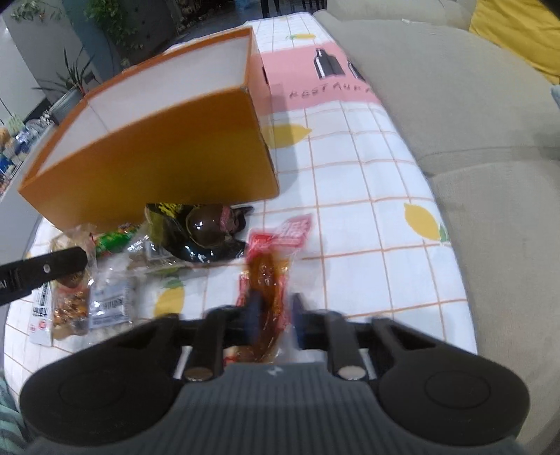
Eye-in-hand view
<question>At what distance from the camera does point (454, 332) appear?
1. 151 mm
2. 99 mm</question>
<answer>1</answer>
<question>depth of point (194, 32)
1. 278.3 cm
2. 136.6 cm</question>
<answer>1</answer>
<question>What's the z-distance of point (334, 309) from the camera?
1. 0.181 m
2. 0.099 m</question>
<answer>1</answer>
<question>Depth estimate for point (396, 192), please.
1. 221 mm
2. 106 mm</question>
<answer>1</answer>
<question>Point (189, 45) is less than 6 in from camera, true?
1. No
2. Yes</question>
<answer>1</answer>
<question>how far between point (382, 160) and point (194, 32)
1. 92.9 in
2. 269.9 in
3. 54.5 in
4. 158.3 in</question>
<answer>4</answer>
